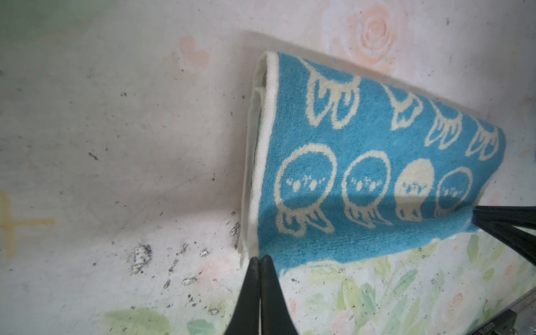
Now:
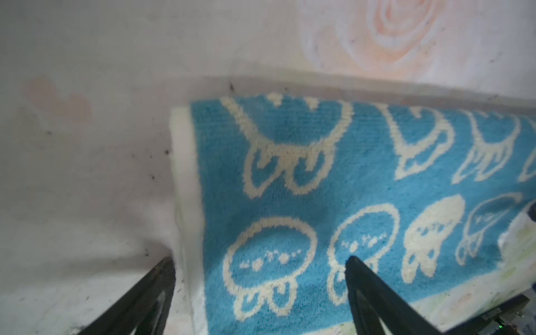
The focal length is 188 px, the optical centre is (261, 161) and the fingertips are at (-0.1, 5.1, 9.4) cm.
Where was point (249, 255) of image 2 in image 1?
[294, 173]
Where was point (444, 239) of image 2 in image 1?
[422, 203]
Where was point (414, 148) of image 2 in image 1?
[401, 105]
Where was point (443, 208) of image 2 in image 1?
[419, 169]
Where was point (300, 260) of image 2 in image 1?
[323, 188]
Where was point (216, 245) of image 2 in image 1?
[276, 155]
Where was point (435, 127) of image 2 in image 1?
[408, 94]
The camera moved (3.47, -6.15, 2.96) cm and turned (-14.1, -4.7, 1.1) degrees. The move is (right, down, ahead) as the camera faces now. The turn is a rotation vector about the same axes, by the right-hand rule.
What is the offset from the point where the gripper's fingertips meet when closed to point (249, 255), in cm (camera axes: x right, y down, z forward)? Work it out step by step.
In image 1: (294, 173)
Lens distortion: small
Corrected for the turn = (294, 173) rotated by (14.1, 4.7, -1.1) degrees = (311, 125)
Disparity in y = 125 − 255 = -130 px
Pixels from centre = 125 − 161 = -36 px
Depth = (focal length × move down − pixels from centre × move ahead) / disparity = (188 × (-6.15) − (-36) × 2.96) / (-130) = (-1156.2 − (-106.56)) / (-130) = -1049.64 / (-130) = 8.1 cm
Right of the camera ≈ -0.5 cm
Down from the camera ≈ 3.8 cm
From the fingertips = (right, down, depth) − fingertips = (-0.5, 3.8, 8.1) − (-0.1, 5.1, 9.4) = (-0.4, -1.3, -1.3) cm
If I closed now, would that point be between the fingertips? maybe
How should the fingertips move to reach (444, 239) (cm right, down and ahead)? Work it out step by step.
In image 1: (422, 203)
Lens distortion: small
Corrected for the turn = (422, 203) rotated by (14.1, 4.7, -1.1) degrees = (447, 154)
Disparity in y = 154 − 239 = -85 px
Pixels from centre = 154 − 161 = -7 px
Depth = (focal length × move down − pixels from centre × move ahead) / disparity = (188 × (-6.15) − (-7) × 2.96) / (-85) = (-1156.2 − (-20.72)) / (-85) = -1135.48 / (-85) = 13.4 cm
Right of the camera ≈ 13.1 cm
Down from the camera ≈ 5.2 cm
From the fingertips = (right, down, depth) − fingertips = (13.1, 5.2, 13.4) − (-0.1, 5.1, 9.4) = (13.2, 0.1, 4.0) cm
If I closed now, would that point be between the fingertips? no
